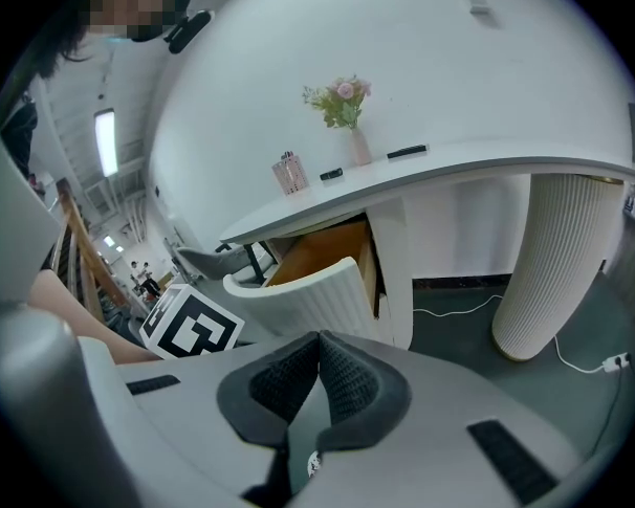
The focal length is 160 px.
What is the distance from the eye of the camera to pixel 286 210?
23.1 cm

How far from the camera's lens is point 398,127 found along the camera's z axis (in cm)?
50.8

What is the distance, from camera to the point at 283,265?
0.40 m

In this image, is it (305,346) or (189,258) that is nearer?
(305,346)

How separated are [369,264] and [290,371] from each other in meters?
0.27

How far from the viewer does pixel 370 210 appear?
0.27m

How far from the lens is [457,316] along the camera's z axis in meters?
0.63

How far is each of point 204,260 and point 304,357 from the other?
2.999 ft

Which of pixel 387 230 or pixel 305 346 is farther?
pixel 387 230

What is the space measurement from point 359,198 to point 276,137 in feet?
2.88

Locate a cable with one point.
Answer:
(577, 369)

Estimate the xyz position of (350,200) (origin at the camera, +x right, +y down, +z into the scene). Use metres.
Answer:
(0.037, -0.060, 0.170)

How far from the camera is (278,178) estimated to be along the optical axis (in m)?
0.45

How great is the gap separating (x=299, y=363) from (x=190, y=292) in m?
0.12

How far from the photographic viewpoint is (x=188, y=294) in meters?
0.12

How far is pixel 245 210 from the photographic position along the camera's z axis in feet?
4.01

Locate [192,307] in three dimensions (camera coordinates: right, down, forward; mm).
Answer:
(-112, 48, 117)

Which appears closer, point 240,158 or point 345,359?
point 345,359
